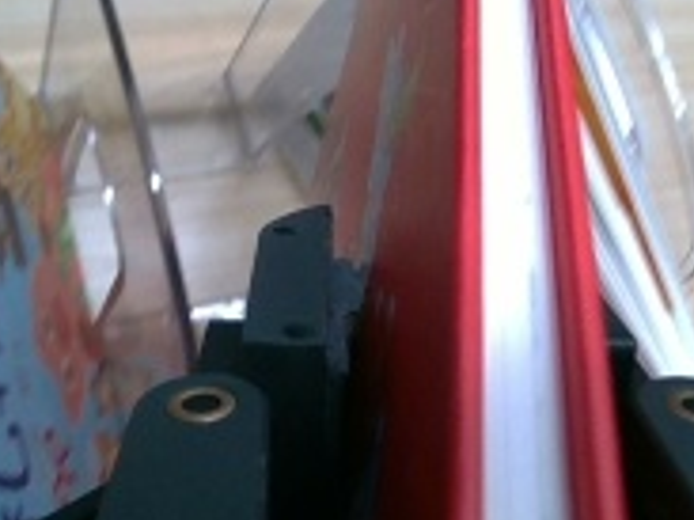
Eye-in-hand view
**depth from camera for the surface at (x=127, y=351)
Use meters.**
0.263 meters.

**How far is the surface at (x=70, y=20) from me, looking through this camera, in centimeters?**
24.9 centimeters.

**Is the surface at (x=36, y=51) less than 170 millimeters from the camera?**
No.

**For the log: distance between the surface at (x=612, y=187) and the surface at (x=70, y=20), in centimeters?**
17.5 centimeters.

